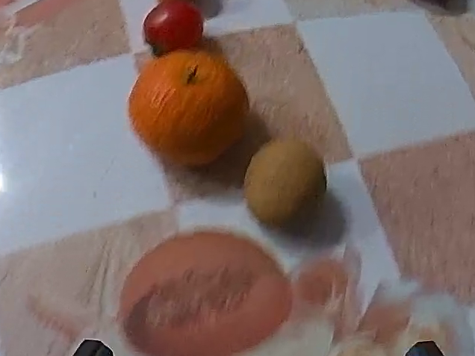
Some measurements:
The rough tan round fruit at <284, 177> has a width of 2.4 centimeters.
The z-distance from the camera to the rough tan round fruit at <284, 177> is 13.1 centimeters.
